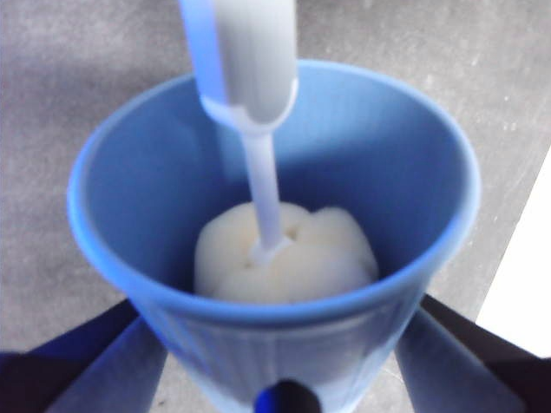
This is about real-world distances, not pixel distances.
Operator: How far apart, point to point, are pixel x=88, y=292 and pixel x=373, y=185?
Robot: 0.146 m
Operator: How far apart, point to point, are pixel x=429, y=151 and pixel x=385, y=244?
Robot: 0.033 m
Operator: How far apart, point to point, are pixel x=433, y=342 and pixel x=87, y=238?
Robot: 0.082 m
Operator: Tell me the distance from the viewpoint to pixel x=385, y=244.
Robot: 0.109 m
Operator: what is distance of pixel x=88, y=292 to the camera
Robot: 0.186 m
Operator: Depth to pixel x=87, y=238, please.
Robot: 0.064 m
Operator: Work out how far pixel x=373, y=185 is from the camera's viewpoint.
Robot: 0.108 m
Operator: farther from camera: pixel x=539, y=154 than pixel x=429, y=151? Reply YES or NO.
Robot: YES
